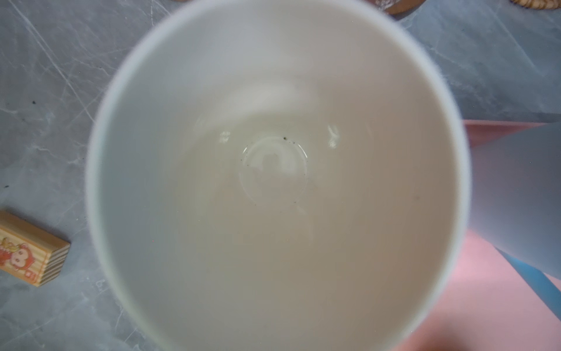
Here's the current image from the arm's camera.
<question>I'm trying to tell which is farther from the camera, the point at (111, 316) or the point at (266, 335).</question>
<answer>point at (111, 316)</answer>
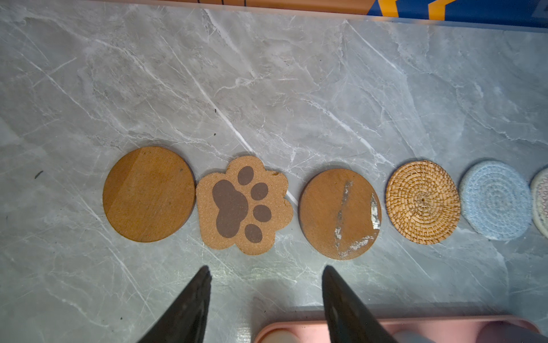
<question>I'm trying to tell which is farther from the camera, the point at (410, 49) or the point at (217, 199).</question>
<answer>point at (410, 49)</answer>
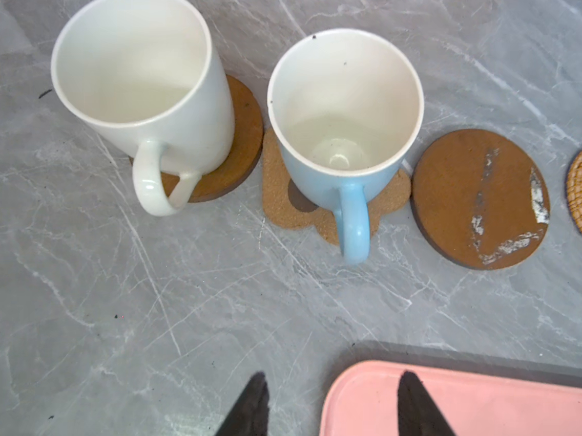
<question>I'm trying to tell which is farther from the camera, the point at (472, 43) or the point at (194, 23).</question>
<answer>point at (472, 43)</answer>
